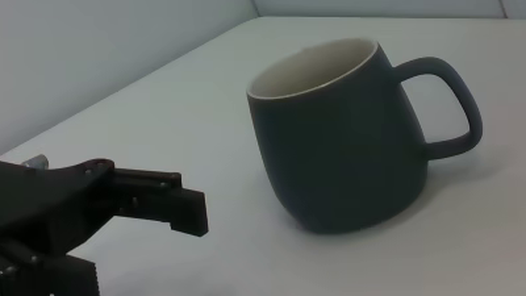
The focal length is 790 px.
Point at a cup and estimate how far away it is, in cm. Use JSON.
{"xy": [346, 151], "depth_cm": 42.9}
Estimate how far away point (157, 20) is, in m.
0.938
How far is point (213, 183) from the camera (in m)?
0.567
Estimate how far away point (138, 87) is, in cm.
89.7
